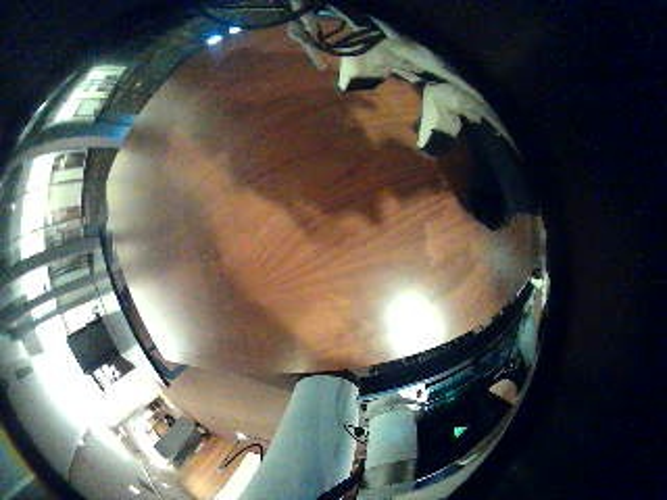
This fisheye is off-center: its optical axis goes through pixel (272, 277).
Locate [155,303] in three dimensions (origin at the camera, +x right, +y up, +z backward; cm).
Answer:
(-24.2, -5.4, -27.7)

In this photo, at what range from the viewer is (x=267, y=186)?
13.0cm

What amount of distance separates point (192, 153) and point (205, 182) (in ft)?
0.168

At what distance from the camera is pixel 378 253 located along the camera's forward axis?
0.112 meters

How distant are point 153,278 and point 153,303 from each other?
0.222ft

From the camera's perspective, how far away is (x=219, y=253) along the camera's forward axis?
6.77 inches

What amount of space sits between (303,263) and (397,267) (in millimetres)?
82

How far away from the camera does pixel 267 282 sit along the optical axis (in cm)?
15.9

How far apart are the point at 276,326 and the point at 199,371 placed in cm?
235.9

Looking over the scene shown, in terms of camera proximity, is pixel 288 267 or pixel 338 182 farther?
pixel 288 267

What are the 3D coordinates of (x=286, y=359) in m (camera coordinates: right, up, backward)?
(0.019, -0.102, -0.180)

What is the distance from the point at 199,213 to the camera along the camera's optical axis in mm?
168

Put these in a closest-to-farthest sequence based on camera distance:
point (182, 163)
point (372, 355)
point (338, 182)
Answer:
point (338, 182) → point (372, 355) → point (182, 163)

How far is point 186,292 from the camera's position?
0.716 feet

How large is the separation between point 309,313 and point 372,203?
0.114 metres

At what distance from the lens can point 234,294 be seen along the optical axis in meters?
0.181

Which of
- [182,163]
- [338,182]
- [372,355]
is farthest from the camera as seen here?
[182,163]

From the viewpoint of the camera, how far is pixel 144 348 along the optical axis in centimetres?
53.1

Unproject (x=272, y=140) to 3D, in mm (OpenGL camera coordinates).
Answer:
(0, 126, -114)

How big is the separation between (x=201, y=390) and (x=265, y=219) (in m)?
2.970

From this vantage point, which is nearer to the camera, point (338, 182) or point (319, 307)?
point (338, 182)

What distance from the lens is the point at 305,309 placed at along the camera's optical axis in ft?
0.496
